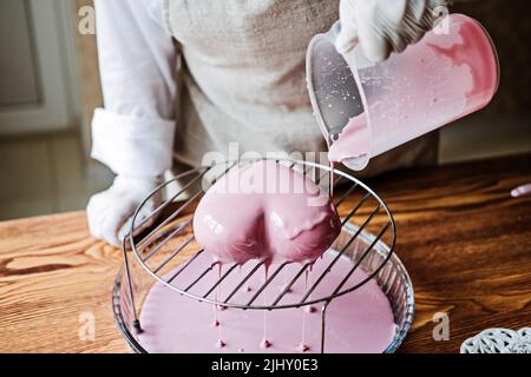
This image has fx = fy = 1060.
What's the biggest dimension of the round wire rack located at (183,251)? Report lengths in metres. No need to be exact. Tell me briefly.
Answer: About 0.3 m, I think.
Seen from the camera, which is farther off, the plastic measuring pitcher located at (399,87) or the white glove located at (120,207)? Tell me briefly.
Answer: That's the white glove.
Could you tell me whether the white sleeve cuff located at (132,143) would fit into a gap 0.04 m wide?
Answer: no
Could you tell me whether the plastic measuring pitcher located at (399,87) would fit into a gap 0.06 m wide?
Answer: no
